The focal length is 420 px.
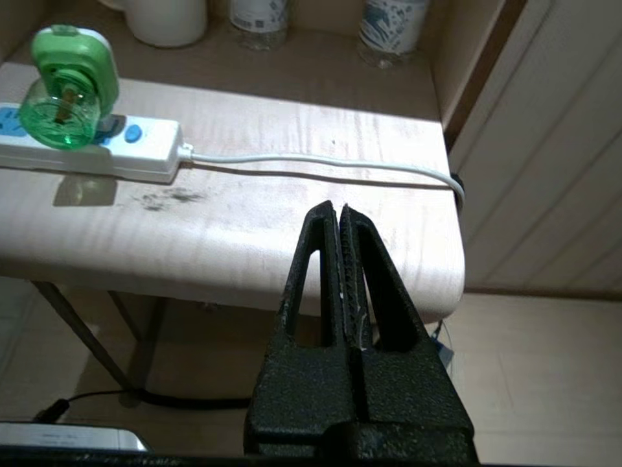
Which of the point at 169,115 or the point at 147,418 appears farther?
the point at 147,418

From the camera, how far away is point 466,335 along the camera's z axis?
122.3 cm

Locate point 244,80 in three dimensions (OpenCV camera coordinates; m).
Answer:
(-0.076, -0.174, 0.474)

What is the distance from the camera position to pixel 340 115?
1.480 ft

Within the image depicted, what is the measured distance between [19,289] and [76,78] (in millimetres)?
1052

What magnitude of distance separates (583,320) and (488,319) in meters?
0.30

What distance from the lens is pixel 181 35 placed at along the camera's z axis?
46.4cm

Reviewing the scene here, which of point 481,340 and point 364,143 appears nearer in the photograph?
point 364,143

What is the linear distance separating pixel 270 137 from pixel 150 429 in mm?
821

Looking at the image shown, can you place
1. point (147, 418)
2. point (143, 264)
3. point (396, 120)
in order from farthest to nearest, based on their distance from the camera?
point (147, 418) → point (396, 120) → point (143, 264)

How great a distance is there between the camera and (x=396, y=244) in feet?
1.15

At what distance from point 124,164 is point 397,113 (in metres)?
0.29

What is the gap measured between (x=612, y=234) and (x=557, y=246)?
10.6 centimetres

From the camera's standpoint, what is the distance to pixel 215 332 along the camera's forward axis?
3.620 ft

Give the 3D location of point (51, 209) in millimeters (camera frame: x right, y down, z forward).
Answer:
(-216, -20, 341)

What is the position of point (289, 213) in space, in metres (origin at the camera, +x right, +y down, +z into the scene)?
(-0.019, -0.017, 0.364)

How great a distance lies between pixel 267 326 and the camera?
1.12 m

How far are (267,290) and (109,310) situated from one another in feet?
3.00

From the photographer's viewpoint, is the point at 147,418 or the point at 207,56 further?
the point at 147,418

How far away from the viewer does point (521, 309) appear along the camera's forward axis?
1.29m

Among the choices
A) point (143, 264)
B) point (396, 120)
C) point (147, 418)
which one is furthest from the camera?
point (147, 418)

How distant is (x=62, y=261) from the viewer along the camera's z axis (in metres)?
0.33

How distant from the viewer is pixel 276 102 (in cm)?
45.3
